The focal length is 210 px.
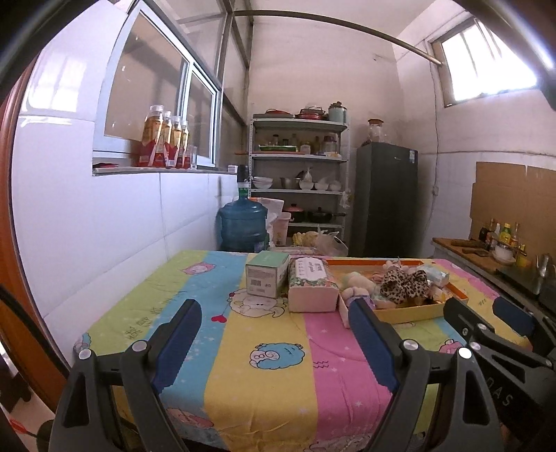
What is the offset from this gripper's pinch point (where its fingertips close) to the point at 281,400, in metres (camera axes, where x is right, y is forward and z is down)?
(0.007, 0.063, 0.142)

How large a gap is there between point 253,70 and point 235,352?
2.870m

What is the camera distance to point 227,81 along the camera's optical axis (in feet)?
4.581

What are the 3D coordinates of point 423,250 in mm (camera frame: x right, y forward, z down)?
(1595, 1905, 81)

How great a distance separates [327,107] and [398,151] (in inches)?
39.76

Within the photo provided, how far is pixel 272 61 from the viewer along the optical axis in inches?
76.39

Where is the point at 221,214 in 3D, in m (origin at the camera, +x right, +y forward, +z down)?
(-0.297, 1.142, -0.157)

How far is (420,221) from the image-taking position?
77.24 inches

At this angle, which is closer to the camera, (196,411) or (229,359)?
(196,411)

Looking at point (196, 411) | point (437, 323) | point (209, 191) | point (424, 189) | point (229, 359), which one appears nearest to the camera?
point (196, 411)

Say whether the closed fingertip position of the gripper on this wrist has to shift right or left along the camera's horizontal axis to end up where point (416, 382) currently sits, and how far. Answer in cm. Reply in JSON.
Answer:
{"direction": "right", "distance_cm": 4.9}

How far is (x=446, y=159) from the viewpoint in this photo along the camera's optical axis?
1449mm

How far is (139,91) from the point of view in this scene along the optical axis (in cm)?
43.0

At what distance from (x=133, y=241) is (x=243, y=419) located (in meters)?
0.436

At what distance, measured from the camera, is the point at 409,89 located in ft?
5.705

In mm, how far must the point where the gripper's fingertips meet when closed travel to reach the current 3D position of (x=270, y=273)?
264

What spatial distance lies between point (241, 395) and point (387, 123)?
2.933 m

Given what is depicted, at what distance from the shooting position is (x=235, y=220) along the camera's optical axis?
1131mm

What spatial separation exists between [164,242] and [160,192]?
147mm

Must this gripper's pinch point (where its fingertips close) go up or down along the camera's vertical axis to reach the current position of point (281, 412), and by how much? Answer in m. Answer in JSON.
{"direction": "down", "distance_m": 0.151}

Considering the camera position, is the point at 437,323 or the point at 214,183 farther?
the point at 214,183

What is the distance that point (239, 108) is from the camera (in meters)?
1.967

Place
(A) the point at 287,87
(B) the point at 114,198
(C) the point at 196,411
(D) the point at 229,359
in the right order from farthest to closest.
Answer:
(A) the point at 287,87
(B) the point at 114,198
(D) the point at 229,359
(C) the point at 196,411

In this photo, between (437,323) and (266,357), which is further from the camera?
(437,323)

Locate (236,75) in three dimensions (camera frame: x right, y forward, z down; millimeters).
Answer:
(-402, 1667, -1712)

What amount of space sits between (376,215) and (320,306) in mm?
1853

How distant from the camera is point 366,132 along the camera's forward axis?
2166 millimetres
